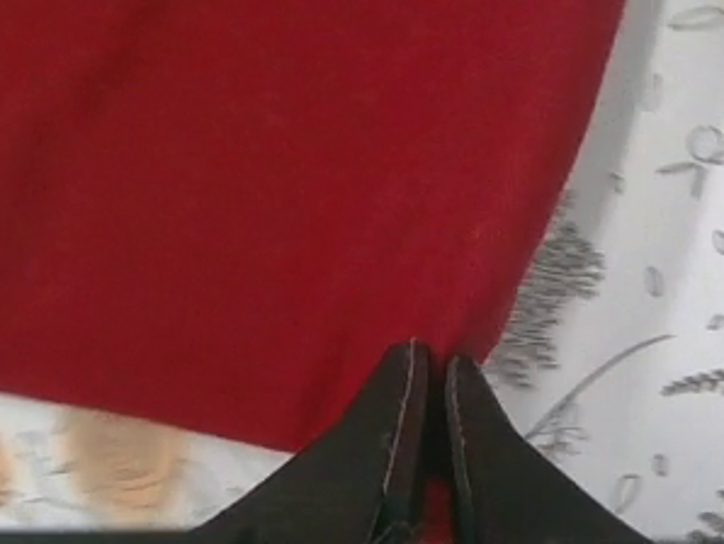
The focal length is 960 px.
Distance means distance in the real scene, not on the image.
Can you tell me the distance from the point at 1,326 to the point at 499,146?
0.116 metres

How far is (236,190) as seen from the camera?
0.200m

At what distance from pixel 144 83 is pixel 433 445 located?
0.390 ft

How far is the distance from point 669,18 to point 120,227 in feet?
0.399

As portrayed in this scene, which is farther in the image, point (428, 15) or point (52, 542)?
point (428, 15)

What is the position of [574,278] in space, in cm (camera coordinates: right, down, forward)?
(4.4, 0.1, 19.3)

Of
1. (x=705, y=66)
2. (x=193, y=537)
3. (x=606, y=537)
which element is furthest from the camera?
(x=705, y=66)

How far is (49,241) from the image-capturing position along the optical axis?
0.210m

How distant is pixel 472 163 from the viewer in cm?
18.7

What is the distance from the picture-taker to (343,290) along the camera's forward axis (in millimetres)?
195

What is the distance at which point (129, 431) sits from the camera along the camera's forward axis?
218 mm

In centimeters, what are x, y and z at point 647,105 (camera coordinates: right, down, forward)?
(5.8, -3.4, 18.8)

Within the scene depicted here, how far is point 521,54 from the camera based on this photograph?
0.604ft

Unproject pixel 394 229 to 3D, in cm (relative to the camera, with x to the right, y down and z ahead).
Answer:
(0.7, -0.9, 19.2)

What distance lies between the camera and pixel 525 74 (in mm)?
184

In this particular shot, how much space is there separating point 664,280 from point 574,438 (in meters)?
0.037

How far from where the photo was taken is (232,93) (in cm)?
20.0

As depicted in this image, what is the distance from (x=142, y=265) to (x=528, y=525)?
0.141m

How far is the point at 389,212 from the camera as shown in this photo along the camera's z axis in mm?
193

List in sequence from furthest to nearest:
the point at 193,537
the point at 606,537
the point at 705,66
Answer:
the point at 705,66 > the point at 606,537 > the point at 193,537

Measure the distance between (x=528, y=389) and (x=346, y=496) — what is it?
0.372 feet

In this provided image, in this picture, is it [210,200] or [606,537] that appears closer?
[606,537]

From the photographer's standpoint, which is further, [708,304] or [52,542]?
[708,304]
